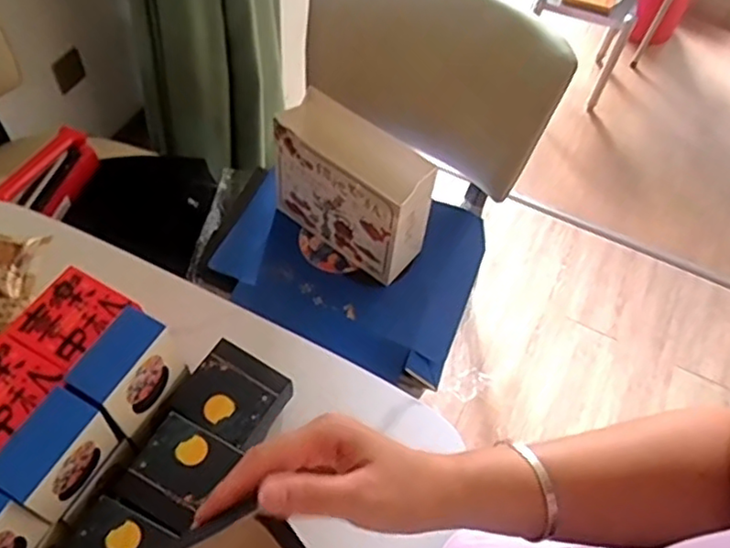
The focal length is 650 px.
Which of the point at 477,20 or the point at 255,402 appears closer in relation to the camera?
the point at 255,402

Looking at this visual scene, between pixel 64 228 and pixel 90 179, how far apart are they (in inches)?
18.40

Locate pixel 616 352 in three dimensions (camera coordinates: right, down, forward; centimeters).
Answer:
(60.6, 18.9, 157.9)

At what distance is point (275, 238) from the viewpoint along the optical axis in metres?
1.150

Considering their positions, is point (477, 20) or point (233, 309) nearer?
point (233, 309)

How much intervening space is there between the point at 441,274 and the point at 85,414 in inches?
28.25

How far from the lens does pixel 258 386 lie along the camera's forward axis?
2.066 feet

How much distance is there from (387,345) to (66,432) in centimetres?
59.0

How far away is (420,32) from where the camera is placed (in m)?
1.131

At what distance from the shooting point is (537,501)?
0.384 meters

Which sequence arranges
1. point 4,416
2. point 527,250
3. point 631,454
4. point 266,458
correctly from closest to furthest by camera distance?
point 266,458, point 631,454, point 4,416, point 527,250

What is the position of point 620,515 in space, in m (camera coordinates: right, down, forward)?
(0.158, 0.149, 0.406)

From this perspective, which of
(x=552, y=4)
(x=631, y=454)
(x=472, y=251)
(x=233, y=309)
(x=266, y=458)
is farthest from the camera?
(x=552, y=4)

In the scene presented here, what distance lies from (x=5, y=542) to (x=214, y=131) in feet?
3.778

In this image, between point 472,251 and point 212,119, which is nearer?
point 472,251

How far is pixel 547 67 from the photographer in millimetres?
1028

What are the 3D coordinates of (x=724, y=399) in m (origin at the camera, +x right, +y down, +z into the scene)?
(0.824, 0.287, 1.512)

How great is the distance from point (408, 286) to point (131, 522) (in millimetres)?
651

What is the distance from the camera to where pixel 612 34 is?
75.84 inches

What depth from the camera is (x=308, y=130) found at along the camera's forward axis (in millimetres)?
1042

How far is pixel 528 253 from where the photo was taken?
1686 millimetres

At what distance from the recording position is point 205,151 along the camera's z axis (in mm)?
1536

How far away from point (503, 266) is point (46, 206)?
1.046 meters
